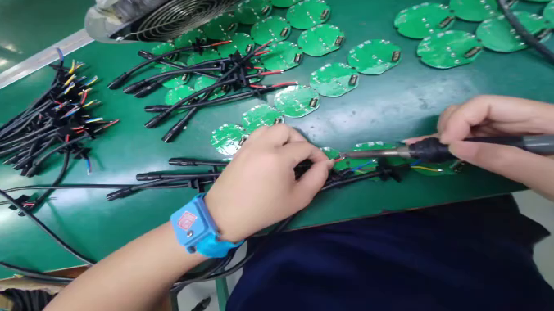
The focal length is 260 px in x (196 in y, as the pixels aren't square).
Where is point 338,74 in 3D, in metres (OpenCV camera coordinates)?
(0.060, -0.105, 0.248)

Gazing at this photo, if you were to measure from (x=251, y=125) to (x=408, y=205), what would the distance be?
0.548 feet

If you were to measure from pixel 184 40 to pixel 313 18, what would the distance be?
0.523 feet

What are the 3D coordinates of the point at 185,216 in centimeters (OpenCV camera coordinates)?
(-6.7, 5.7, 19.4)

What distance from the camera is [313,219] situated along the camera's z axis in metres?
0.269

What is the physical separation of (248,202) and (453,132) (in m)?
0.149

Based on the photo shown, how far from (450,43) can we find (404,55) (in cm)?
3.5

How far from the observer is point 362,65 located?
0.242m

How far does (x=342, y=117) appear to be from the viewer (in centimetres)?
25.4

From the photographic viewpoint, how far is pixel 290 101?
0.259 metres

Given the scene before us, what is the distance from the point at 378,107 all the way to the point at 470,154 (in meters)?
0.094

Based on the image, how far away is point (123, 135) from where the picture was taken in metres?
0.318

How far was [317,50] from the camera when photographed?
24.9 centimetres

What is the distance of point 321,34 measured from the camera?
0.247 metres

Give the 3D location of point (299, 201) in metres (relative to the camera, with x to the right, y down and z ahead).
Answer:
(0.015, 0.043, 0.210)

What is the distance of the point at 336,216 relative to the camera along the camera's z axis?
0.263m

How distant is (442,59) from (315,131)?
0.137m

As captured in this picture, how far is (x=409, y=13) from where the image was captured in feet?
0.746
